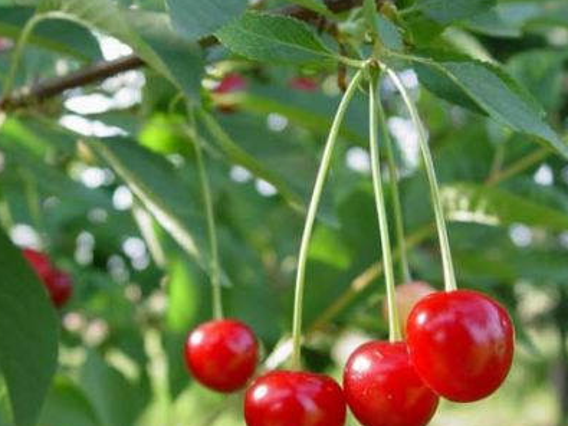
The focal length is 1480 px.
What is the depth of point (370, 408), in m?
0.27
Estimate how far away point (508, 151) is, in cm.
42.7
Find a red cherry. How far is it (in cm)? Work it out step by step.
Position in the image: (460, 344)
Endpoints: (432, 294), (489, 395)
Apparent span = √((489 − 432)² + (395 − 294)²) = 116 px
Physical span ≈ 2.0 cm
Depth = focal length × physical span ÷ apparent span = 1480 × 2.0 ÷ 116 = 25.5 cm
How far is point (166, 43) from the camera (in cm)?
29.3
